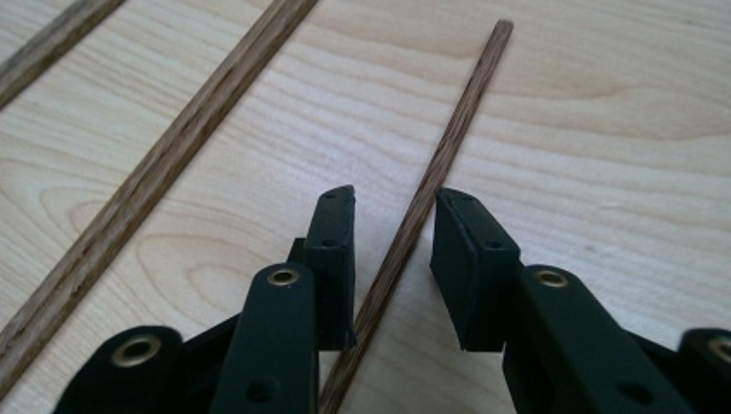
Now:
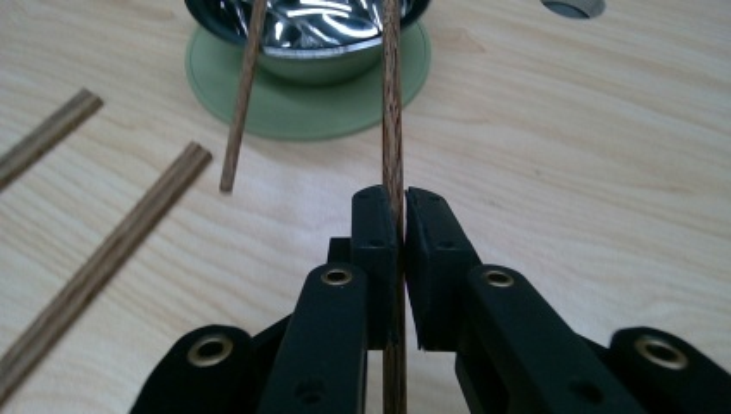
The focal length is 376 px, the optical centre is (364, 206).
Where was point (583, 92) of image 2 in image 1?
out of view
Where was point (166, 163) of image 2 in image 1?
[268, 0]
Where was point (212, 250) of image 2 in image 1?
[343, 84]
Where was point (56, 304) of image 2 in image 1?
[167, 139]
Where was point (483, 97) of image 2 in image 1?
out of view
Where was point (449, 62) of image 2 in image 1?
out of view
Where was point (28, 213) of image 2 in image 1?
[118, 56]
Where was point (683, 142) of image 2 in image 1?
out of view
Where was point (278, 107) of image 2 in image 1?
out of view
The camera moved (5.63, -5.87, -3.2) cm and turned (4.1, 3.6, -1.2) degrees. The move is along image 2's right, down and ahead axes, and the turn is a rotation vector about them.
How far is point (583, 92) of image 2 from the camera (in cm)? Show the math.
Same point in image 1: out of view, so can't triangulate
Depth ≈ 23.7 cm
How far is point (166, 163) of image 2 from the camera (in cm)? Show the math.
Same point in image 1: (268, 0)
Lens distortion: small
Corrected for the turn = (268, 0) rotated by (-4.1, -3.6, 1.2) degrees = (250, 28)
Parallax in y = 28 - 163 = -135 px
Pixels from centre = 28 - 206 = -178 px
Depth = (focal length × move down - pixels from centre × move ahead) / parallax = (376 × (-5.87) - (-178) × (-3.2)) / (-135) = (-2207.12 - 569.6) / (-135) = -2776.72 / (-135) = 20.6 cm
